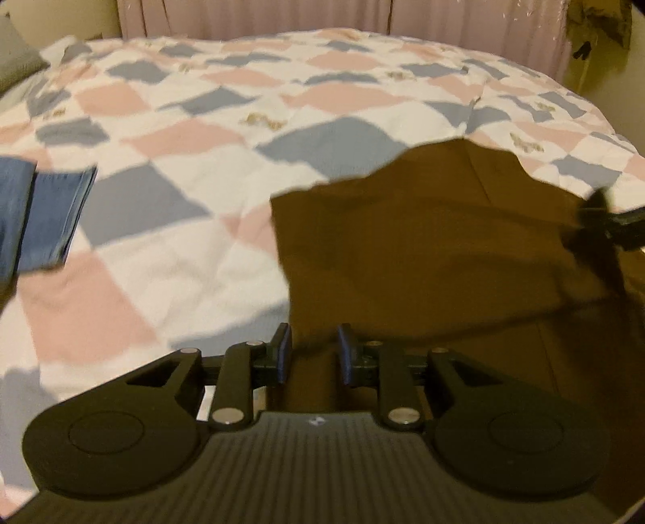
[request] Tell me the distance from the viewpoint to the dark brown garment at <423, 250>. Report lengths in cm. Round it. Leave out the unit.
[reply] 23
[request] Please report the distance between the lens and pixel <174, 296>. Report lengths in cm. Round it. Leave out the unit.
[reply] 22
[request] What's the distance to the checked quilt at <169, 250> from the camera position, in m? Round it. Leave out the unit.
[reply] 0.24
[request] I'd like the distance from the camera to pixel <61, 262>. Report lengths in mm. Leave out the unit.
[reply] 221
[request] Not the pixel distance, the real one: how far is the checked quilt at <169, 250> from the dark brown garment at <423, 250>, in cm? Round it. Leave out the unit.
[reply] 21
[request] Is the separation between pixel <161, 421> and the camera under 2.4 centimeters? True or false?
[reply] false
